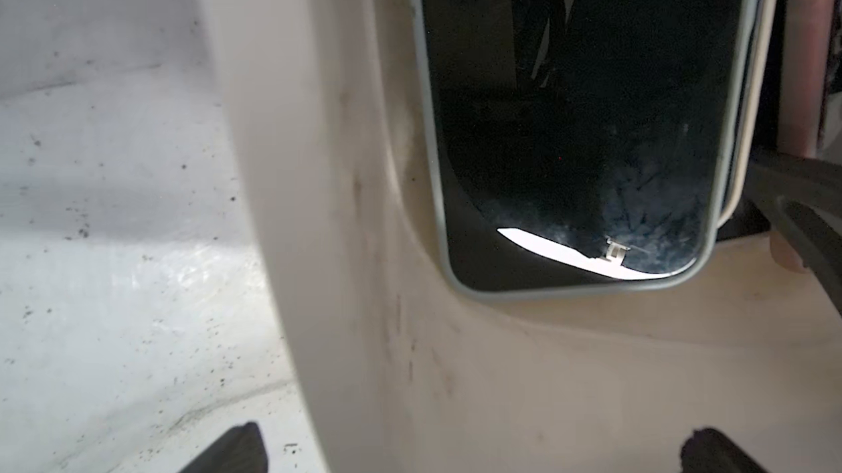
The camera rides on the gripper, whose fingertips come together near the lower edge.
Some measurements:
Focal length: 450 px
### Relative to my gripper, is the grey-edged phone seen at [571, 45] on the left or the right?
Right

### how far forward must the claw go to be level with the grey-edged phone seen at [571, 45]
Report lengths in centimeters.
4.5 centimeters

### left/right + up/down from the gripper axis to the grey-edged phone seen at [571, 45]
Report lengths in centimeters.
Right 2.1 centimeters, up 7.0 centimeters

